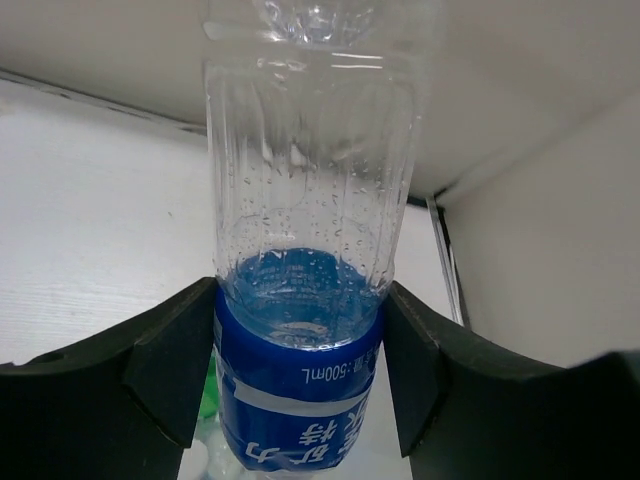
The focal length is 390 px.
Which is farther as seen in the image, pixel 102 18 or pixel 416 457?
pixel 102 18

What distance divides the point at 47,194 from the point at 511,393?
61.9cm

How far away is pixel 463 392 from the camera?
0.219 ft

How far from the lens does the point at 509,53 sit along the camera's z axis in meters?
0.604

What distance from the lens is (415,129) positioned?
71.6cm

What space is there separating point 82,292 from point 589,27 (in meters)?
0.802

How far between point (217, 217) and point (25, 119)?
0.979 ft

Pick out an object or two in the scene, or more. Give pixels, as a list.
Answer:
- bottle (300, 200)

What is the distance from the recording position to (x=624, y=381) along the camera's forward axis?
1.45 inches

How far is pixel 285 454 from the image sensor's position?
0.410 feet

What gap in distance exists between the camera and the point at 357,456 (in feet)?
1.971

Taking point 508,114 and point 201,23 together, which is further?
point 508,114

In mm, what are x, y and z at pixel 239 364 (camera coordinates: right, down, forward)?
(-22, 36, 118)

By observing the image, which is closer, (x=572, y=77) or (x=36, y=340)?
(x=36, y=340)

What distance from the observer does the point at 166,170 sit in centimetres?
63.0

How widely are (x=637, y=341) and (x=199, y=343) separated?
770 mm

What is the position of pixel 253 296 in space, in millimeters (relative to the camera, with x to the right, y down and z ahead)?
(-19, 17, 127)

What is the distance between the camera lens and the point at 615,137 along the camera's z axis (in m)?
0.693
